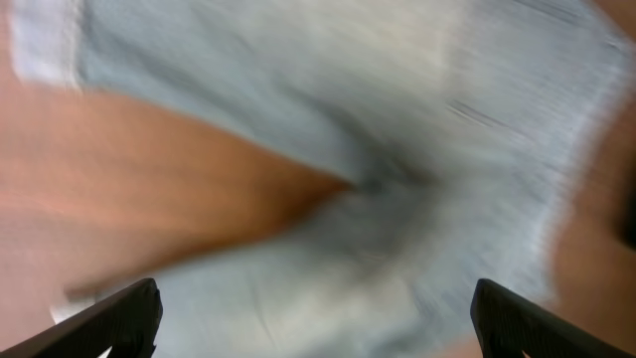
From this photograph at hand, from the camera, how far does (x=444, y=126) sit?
1.053ft

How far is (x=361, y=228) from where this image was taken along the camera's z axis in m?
0.325

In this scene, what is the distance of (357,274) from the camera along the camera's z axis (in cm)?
34.1

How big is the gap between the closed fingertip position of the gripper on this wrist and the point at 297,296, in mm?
246

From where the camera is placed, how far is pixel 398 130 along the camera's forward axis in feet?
1.004

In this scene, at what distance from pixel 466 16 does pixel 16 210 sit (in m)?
0.396

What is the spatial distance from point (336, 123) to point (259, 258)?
0.142m

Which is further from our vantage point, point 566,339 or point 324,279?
point 324,279

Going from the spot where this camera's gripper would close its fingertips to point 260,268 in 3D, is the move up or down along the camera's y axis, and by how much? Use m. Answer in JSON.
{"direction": "down", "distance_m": 0.050}

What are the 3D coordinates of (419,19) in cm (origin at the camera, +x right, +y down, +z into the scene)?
(8.7, -14.0, 28.0)

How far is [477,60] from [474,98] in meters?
0.037

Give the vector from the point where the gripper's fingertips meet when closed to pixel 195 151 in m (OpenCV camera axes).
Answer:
(-0.097, -0.056, 0.159)

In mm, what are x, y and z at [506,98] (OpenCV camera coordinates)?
(195, -84, 335)

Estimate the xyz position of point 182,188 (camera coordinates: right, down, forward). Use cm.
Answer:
(-11.1, 0.7, 26.0)

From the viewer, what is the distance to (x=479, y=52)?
1.011ft

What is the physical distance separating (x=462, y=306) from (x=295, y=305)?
0.734 feet

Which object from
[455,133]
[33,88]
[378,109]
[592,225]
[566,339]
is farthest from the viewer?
[592,225]

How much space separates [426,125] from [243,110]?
17.4 cm

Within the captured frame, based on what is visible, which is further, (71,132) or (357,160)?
(357,160)

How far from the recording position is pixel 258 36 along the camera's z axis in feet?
0.802

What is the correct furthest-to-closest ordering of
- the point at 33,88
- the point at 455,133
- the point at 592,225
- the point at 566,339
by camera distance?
the point at 592,225 → the point at 455,133 → the point at 33,88 → the point at 566,339

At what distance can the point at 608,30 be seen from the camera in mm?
351

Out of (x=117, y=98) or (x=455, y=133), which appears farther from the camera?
(x=455, y=133)

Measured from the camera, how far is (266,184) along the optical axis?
0.281 meters

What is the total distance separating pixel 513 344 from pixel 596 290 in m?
0.588

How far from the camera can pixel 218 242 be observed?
282 mm

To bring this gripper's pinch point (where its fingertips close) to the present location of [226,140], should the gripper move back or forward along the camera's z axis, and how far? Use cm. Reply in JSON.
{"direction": "forward", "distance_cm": 16.4}
